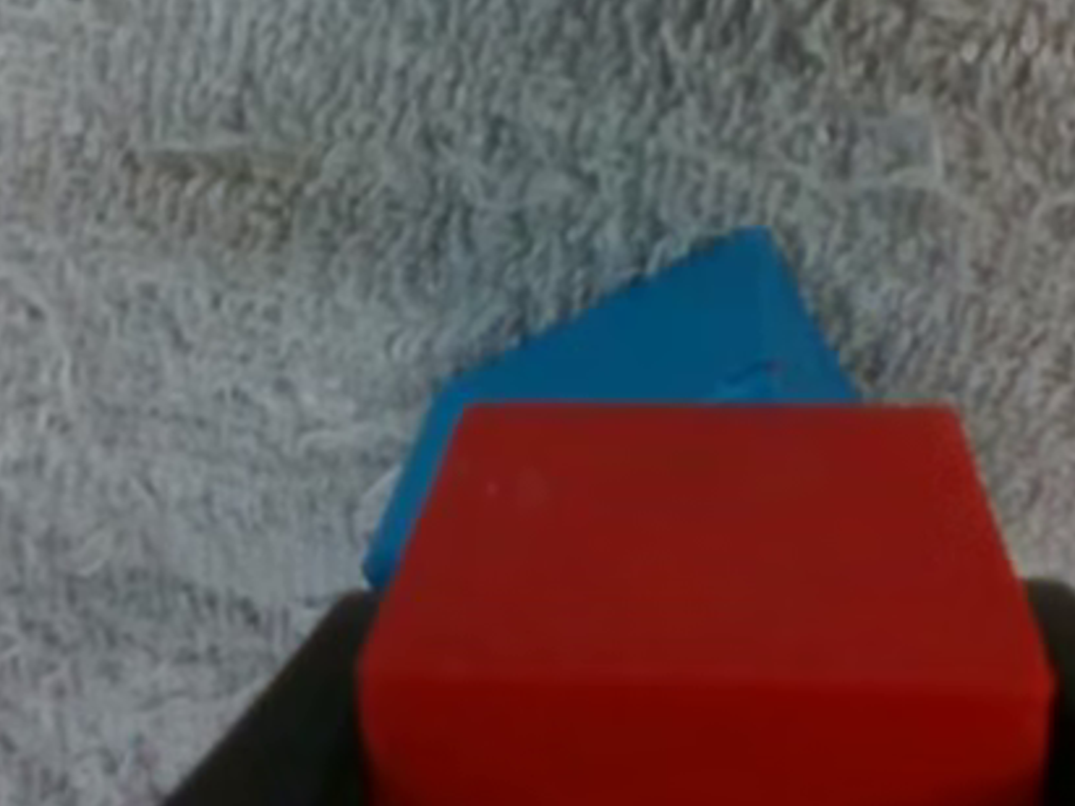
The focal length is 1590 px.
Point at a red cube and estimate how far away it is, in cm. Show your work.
Position in the image: (678, 608)
Opposite edges: (383, 607), (1026, 607)
Span in pixels = 1026 - 383 = 643 px
Physical span ≈ 3.5 cm
Depth = focal length · physical span / span in pixels = 1590 · 3.5 / 643 = 8.7 cm
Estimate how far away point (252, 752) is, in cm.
8.2
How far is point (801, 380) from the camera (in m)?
0.135
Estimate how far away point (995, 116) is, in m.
0.153
